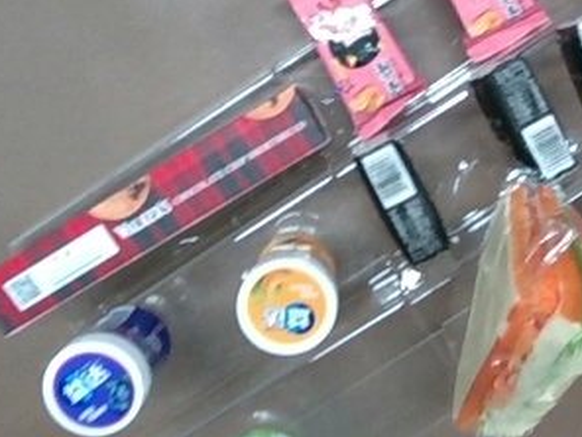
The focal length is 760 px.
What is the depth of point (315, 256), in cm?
43.3
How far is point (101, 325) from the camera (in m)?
0.455
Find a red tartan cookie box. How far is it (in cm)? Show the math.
Pixel: (260, 144)
Opposite edges: (133, 182), (167, 240)
Size in the image = sqrt((167 - 133)^2 + (240 - 182)^2) = 67 px
True size: about 4.0 cm
Depth = focal length * true size / size in the image = 760 * 4.0 / 67 = 45.4 cm
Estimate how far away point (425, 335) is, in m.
0.588
